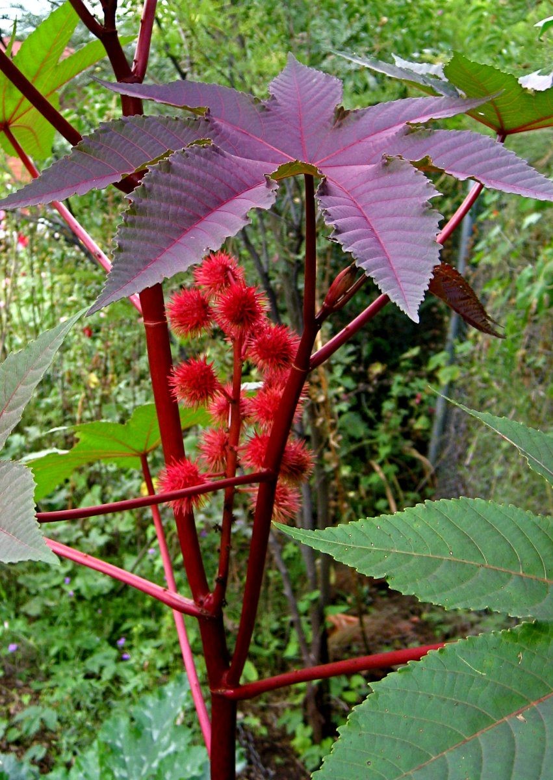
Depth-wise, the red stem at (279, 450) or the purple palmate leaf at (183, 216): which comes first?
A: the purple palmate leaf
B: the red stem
A
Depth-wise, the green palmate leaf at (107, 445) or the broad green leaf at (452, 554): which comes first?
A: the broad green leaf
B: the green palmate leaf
A
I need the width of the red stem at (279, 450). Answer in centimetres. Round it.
1cm
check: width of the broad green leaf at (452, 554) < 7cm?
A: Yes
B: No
A
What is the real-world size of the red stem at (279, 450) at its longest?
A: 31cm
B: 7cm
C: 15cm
A
